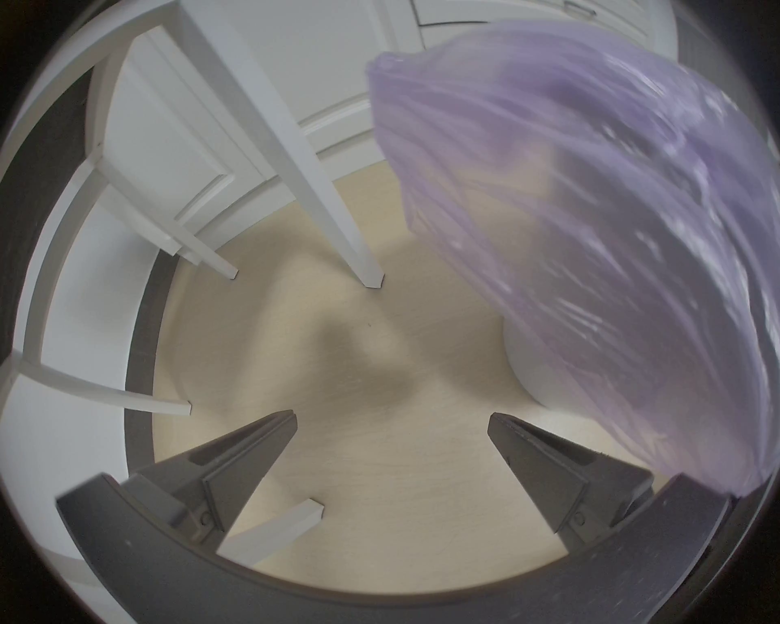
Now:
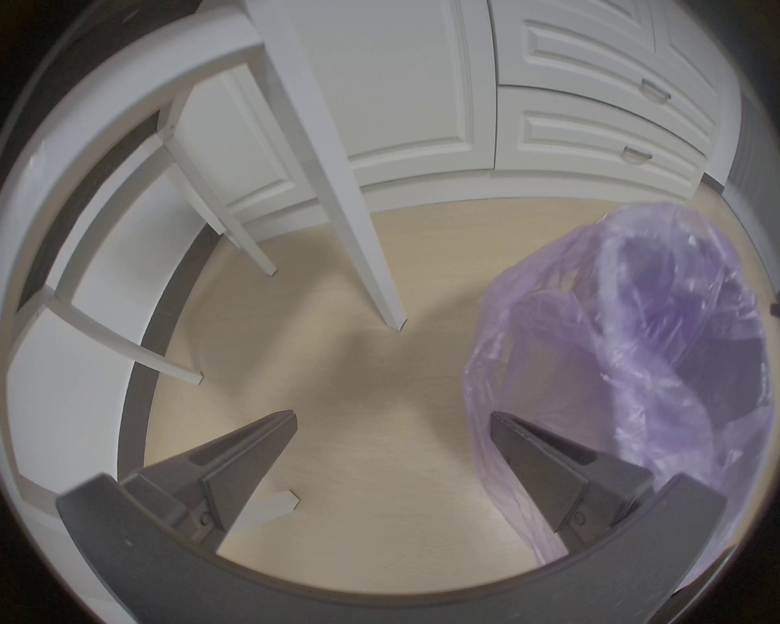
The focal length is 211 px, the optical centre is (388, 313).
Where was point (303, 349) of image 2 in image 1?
[283, 340]
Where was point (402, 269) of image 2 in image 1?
[368, 227]
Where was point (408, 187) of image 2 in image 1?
[354, 148]
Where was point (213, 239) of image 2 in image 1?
[170, 264]
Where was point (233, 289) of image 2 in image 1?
[200, 305]
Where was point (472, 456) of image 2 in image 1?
[498, 399]
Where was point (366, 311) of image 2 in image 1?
[339, 279]
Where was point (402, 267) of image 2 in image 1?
[367, 226]
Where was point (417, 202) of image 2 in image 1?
[367, 163]
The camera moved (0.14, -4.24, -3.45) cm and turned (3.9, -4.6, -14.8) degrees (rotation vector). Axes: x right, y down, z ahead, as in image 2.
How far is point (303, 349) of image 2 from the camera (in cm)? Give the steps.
Match in image 1: (283, 340)
Lens distortion: too large to triangulate
Depth by eye ≈ 36.2 cm
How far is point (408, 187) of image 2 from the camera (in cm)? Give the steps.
Match in image 1: (354, 148)
Lens distortion: too large to triangulate
Depth by eye ≈ 44.7 cm
